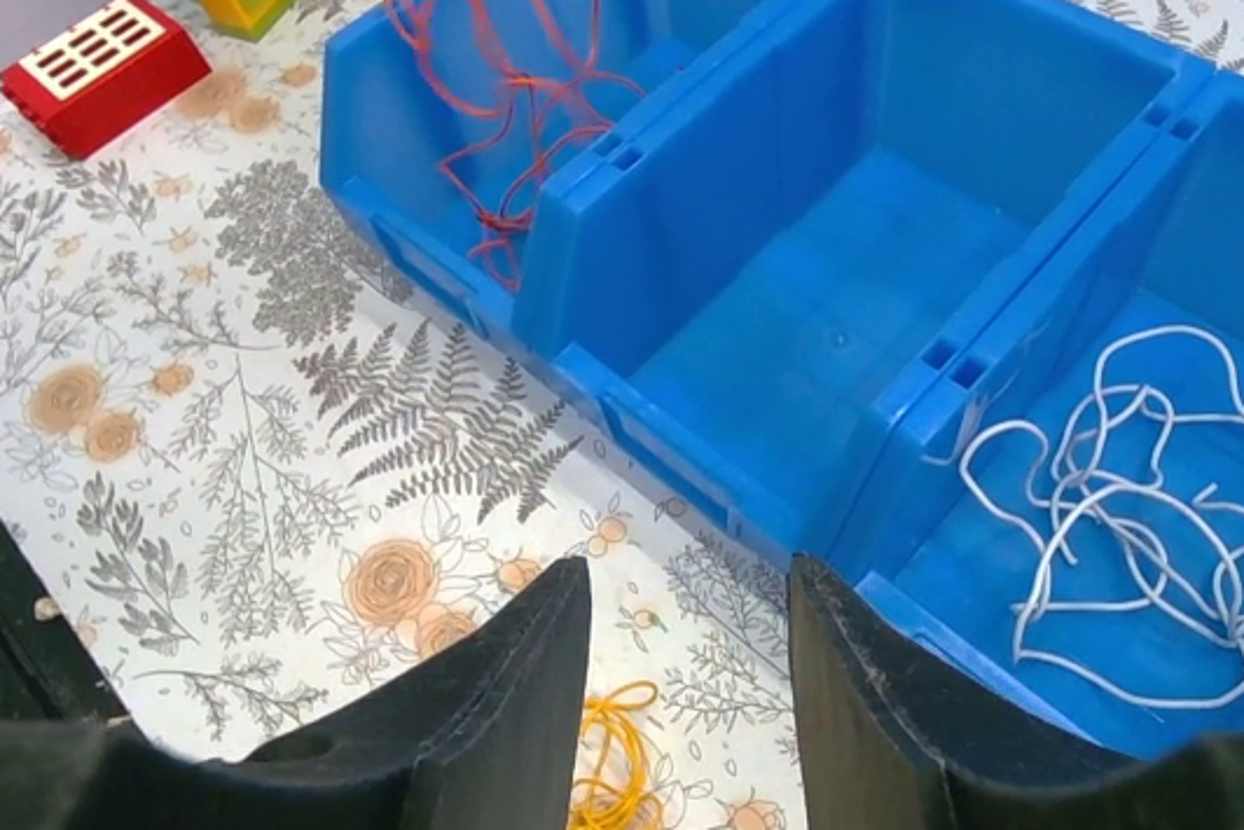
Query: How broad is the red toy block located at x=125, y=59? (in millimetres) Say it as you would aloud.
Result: Sixty-seven millimetres
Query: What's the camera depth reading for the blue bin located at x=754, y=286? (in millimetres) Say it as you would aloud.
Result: Four hundred fifty millimetres
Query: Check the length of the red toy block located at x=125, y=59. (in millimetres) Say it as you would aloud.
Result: One hundred one millimetres
